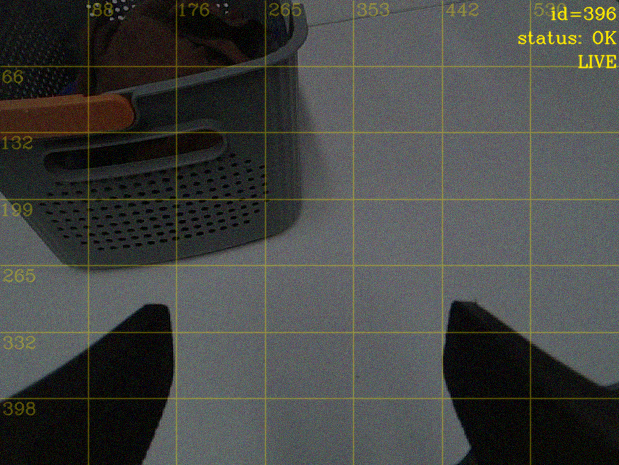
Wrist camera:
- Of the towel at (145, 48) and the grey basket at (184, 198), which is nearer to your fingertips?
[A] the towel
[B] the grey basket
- [B]
